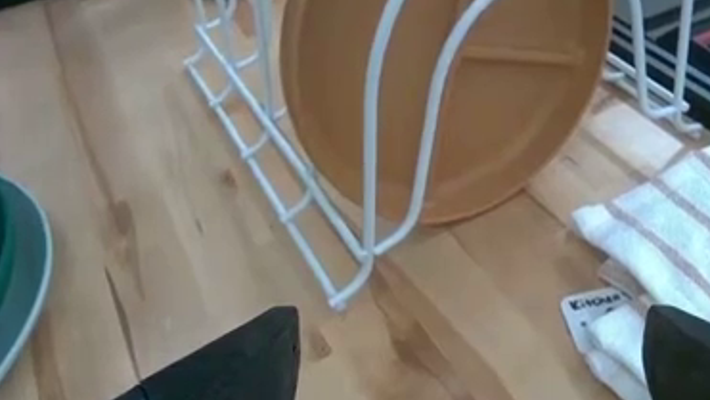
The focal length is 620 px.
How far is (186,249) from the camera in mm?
372

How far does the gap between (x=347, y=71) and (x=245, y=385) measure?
23.4cm

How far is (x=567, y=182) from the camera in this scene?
0.36 metres

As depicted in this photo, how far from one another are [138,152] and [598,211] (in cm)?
30.5

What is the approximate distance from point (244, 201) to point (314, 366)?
131 mm

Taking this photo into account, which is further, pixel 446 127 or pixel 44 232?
pixel 44 232

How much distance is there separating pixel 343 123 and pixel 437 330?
112 mm

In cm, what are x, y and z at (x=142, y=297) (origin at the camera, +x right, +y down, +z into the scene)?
(-11.3, 5.3, 35.1)

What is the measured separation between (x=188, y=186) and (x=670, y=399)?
14.16 inches

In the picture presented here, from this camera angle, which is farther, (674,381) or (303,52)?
(303,52)

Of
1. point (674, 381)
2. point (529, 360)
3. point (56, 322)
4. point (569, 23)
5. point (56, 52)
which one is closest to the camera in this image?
point (674, 381)

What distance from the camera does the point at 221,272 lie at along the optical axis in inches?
13.95

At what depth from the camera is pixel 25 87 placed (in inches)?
21.06

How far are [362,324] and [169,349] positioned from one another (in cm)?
9.7

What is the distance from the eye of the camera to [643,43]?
315 mm

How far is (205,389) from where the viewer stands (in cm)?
7.4

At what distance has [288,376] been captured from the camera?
99 millimetres

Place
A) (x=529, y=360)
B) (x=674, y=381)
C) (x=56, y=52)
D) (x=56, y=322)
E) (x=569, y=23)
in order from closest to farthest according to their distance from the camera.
(x=674, y=381), (x=529, y=360), (x=569, y=23), (x=56, y=322), (x=56, y=52)

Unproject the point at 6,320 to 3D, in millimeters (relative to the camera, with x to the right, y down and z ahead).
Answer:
(-169, 60, 326)

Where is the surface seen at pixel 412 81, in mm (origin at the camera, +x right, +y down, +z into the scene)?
(29, -58, 311)

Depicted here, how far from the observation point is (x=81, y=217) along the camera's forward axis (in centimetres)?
40.8

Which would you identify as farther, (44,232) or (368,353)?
(44,232)

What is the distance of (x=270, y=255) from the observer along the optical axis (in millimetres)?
358
